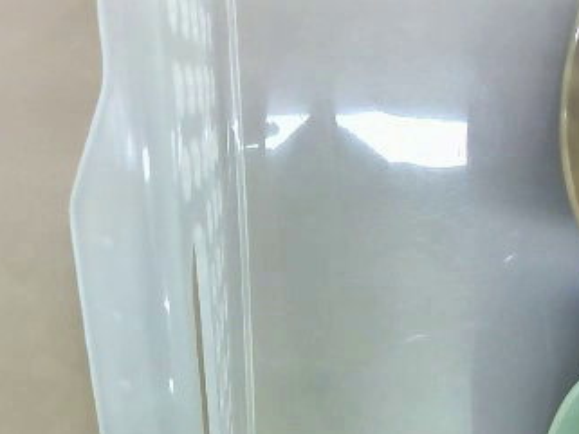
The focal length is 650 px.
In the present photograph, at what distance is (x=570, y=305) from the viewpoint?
188 mm

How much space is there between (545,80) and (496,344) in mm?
79

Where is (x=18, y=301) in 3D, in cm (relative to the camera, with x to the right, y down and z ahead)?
(-7.5, 2.3, 17.1)

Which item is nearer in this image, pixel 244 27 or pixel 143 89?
pixel 143 89

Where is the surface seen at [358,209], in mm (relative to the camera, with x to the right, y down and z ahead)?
(19, -2, 179)

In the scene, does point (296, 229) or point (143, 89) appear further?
point (296, 229)

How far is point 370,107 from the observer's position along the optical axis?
175 mm

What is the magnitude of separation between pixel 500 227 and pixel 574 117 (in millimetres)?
39

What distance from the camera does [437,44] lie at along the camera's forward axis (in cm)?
17.3

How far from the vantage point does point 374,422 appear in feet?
0.624

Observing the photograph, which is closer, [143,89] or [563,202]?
[143,89]

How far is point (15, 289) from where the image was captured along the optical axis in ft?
0.559

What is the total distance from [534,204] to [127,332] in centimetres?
13.9

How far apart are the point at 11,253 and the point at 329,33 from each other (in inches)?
4.12

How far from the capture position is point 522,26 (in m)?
0.173

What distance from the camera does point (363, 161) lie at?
0.177 metres

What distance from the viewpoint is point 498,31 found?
17.3 cm

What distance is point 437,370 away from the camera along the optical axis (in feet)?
0.618

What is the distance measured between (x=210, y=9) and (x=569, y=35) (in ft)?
0.331

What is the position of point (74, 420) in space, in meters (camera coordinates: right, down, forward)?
(-0.063, 0.060, 0.179)

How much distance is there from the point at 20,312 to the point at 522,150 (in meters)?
0.149
